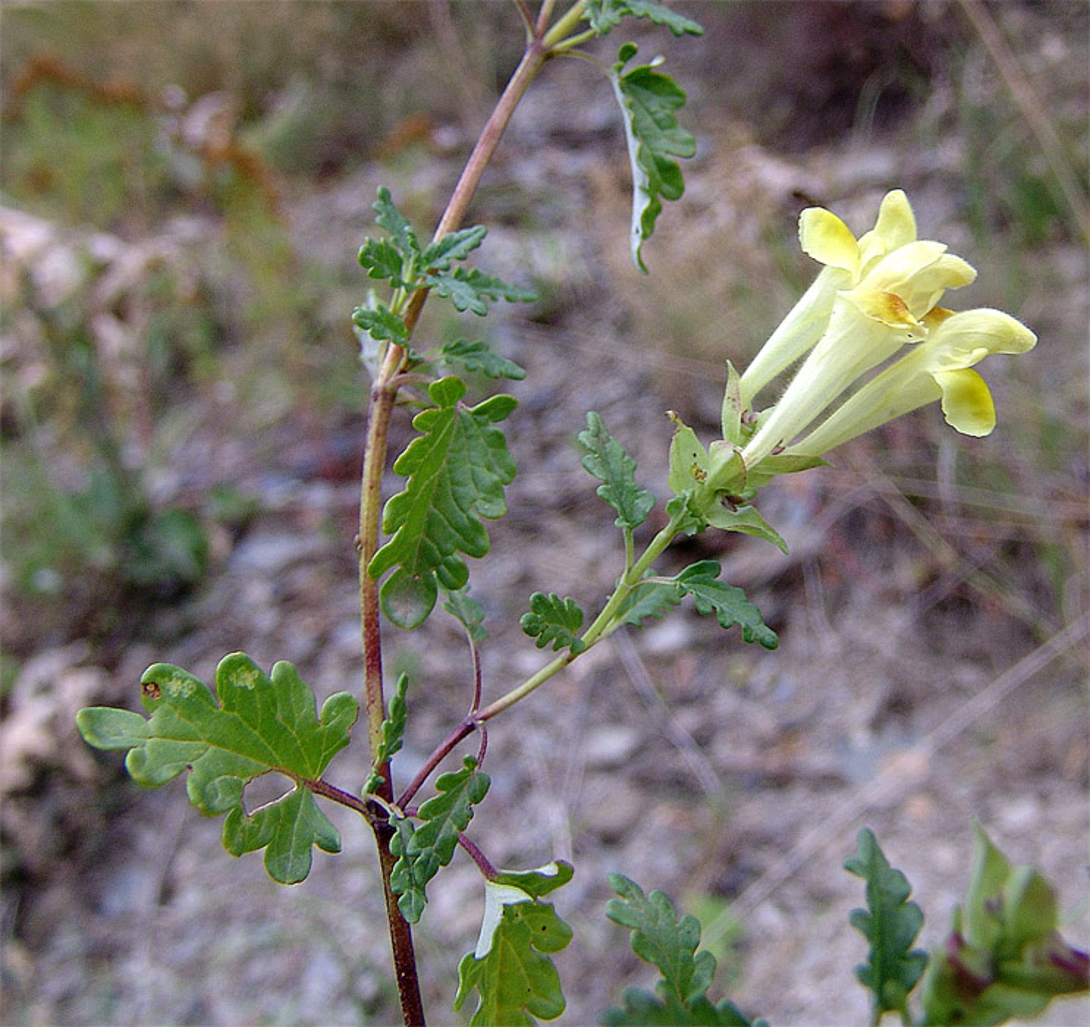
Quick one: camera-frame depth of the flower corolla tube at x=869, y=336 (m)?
I'd estimate 0.139 m.
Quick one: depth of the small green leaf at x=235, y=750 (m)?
I'd estimate 0.127 m.
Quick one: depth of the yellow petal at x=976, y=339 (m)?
I'd estimate 0.136 m.
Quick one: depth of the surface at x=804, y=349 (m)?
I'd estimate 0.147 m.
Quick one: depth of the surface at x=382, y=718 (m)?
I'd estimate 0.130 m.
